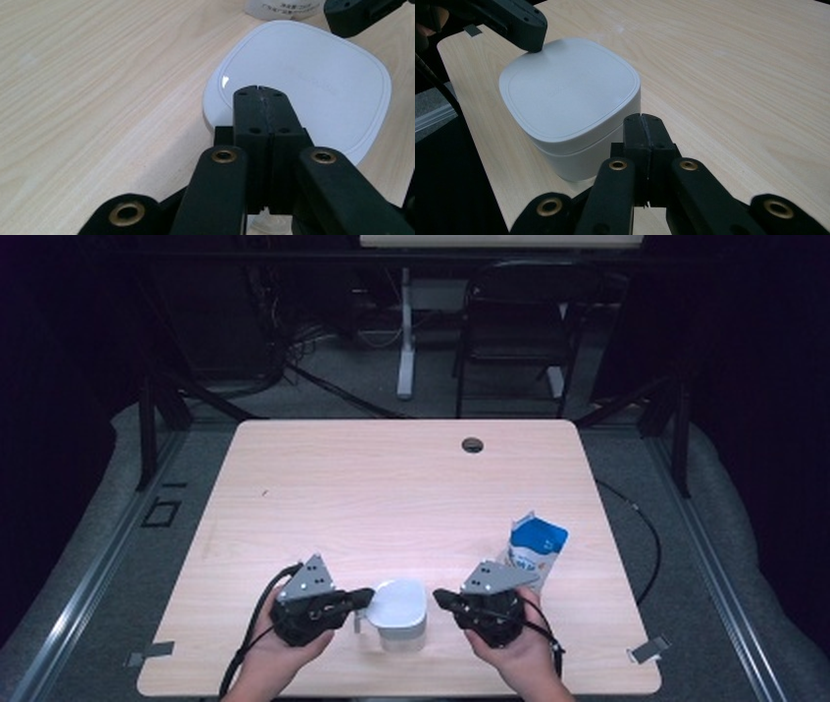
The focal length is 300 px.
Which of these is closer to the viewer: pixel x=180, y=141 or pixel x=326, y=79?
pixel x=326, y=79
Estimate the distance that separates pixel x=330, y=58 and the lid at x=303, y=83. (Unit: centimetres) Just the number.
2.2
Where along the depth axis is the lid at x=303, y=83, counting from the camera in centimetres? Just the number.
11.7
